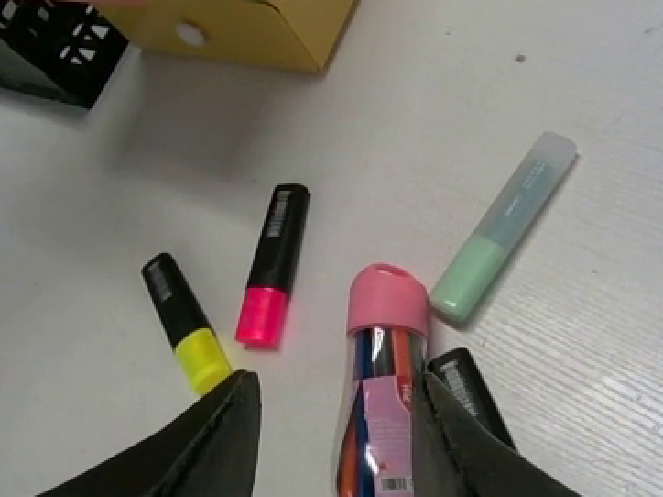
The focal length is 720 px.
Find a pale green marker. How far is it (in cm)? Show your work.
Pixel: (477, 266)
Edges: (441, 316), (563, 137)
Span in pixels = √((563 - 441)² + (316 - 137)²) = 217 px
Real span ≈ 12.0 cm
Distance from the camera = focal length × real span / span in pixels = 720 × 12.0 / 217 = 39.8 cm
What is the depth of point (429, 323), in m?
0.396
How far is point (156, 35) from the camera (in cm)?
53.8
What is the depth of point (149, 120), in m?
0.545
